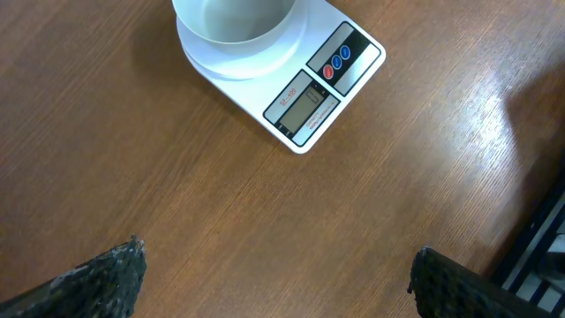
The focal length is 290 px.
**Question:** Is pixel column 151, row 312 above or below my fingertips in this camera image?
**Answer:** below

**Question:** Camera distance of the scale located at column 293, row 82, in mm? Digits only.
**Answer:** 310

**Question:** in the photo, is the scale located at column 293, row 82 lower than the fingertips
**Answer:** no

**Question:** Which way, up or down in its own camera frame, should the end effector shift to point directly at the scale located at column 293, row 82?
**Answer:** up

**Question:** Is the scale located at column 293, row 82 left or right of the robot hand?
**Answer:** right

